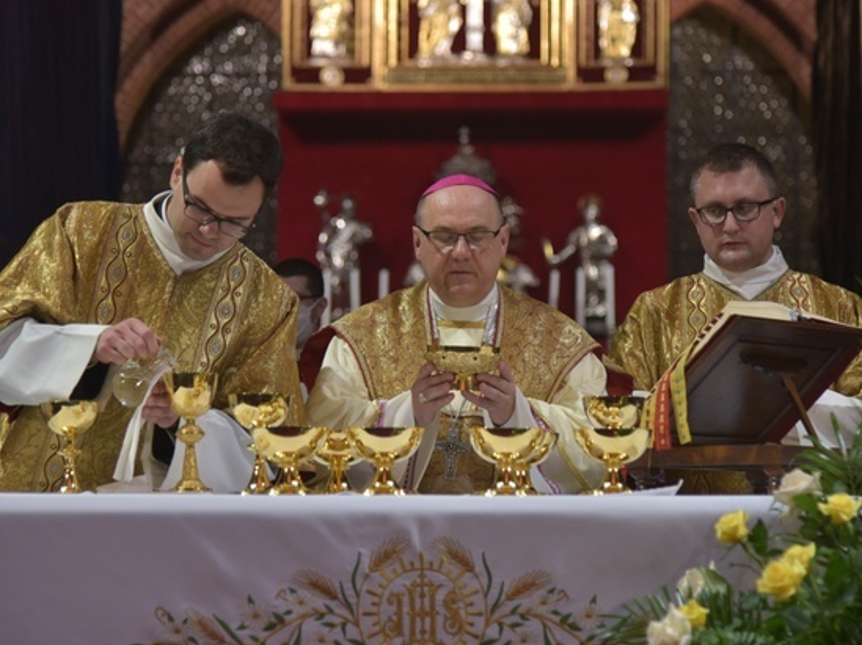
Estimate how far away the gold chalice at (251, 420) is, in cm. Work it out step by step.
Edge pixels: (258, 392), (258, 494)
Real size ≈ 20.2 cm
Apparent size = 494 − 392 = 102 px
Focal length ≈ 1700 px
Depth = focal length × real size / apparent size = 1700 × 20.2 / 102 = 336.7 cm
